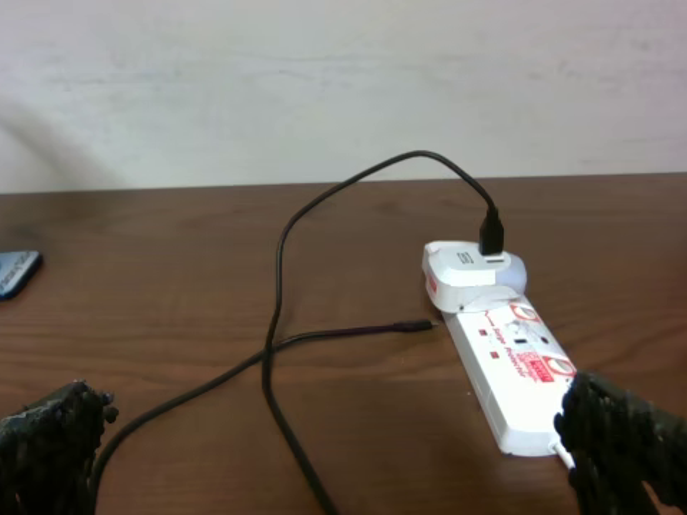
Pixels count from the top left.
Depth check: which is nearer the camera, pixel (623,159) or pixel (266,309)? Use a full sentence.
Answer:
Pixel (623,159) and pixel (266,309) differ in depth, and the closer of them is pixel (266,309).
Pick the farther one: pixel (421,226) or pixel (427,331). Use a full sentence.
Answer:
Between pixel (421,226) and pixel (427,331), the one lying at greater depth is pixel (421,226).
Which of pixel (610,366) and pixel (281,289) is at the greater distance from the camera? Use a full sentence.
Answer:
Out of pixel (610,366) and pixel (281,289), the one further from the camera is pixel (281,289).
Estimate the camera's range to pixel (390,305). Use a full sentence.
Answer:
The distance from the camera to pixel (390,305) is 38.7 centimeters.
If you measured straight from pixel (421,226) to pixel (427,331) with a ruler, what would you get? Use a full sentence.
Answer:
Going straight from pixel (421,226) to pixel (427,331) covers 17.1 centimeters.
